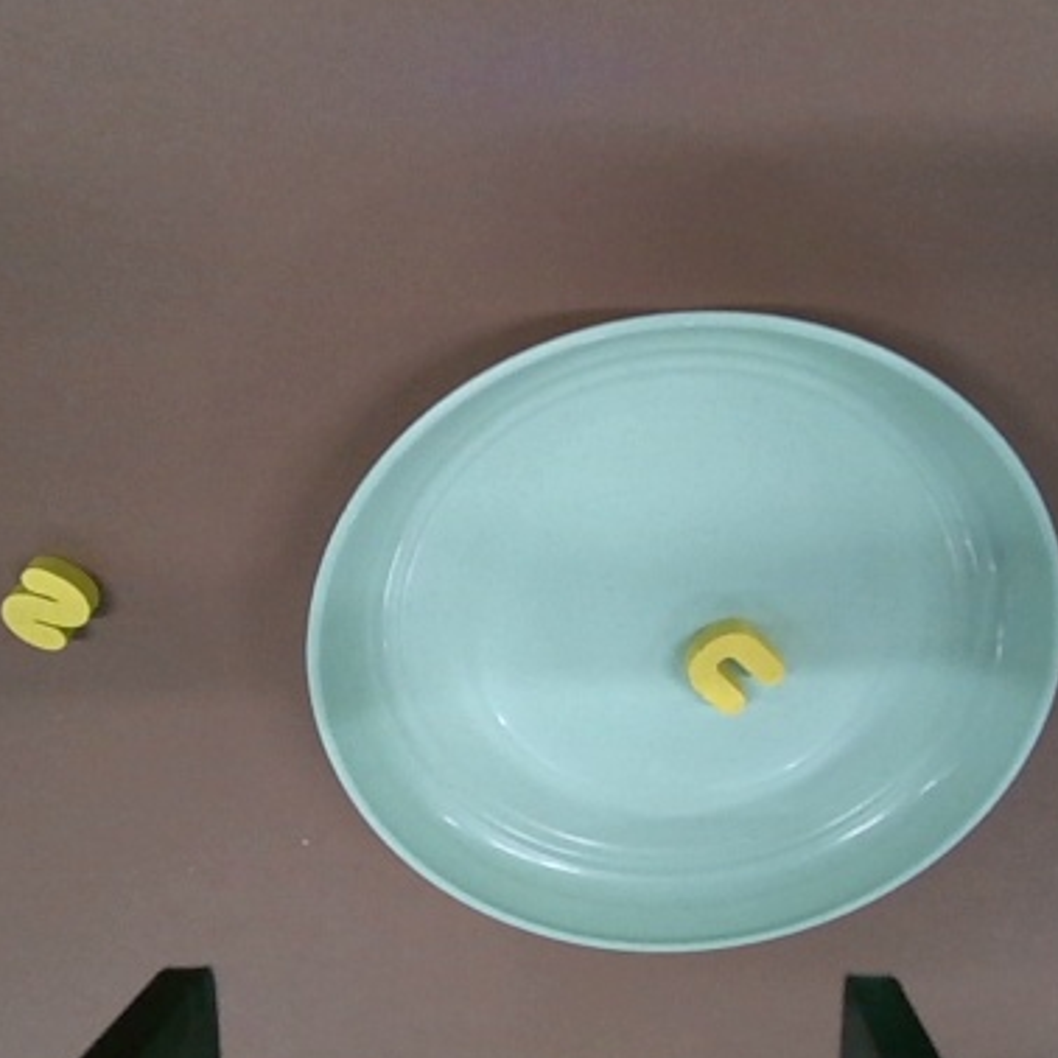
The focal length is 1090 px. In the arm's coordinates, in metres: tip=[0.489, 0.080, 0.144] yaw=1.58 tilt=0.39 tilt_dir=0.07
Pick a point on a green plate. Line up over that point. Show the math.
Green plate: at (552, 516)
Spot straight below the gripper: (551, 571)
Offset right in the image ≈ 0.001 m
Offset up in the image ≈ 0.016 m
Image right, in the arm's axes = (cos(yaw), sin(yaw)) = (cos(1.58), sin(1.58)) = (-0.009, 1.000)
Image up, in the arm's axes = (-sin(yaw), cos(yaw)) = (-1.000, -0.009)
Move = offset right × image right + offset up × image up = 0.001 × (-0.009, 1.000) + 0.016 × (-1.000, -0.009) = (-0.016, 0.001) m
Goal = tip + move = (0.489, 0.080) + (-0.016, 0.001) = (0.473, 0.081) m
Distance to move = √((-0.016)² + 0.001²) = 0.016 m
Lined up before the move (within 0.02 m)? 0.016 < 0.02, so yes
